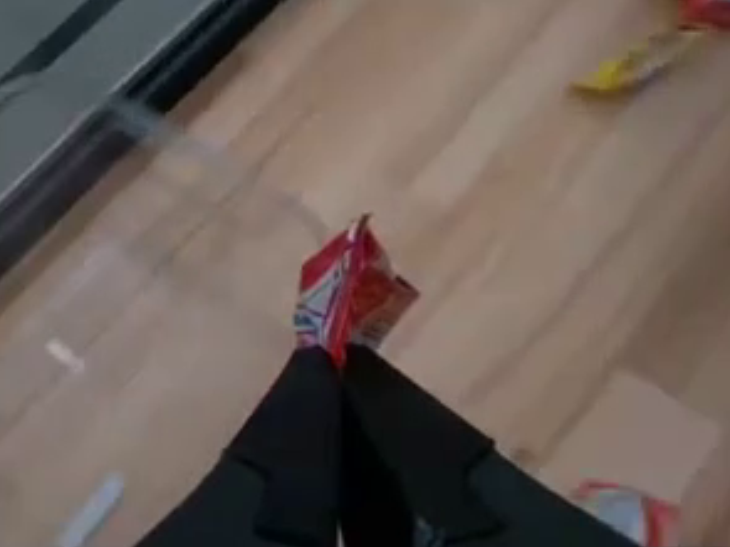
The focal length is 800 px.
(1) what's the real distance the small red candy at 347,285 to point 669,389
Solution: 9.9 inches
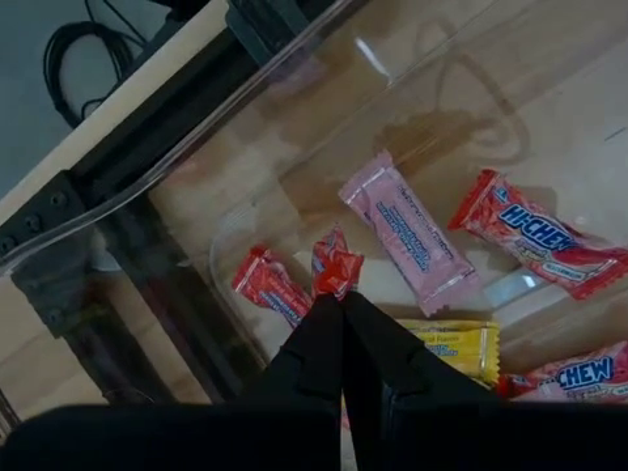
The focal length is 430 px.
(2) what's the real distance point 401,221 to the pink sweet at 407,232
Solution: 0.2 inches
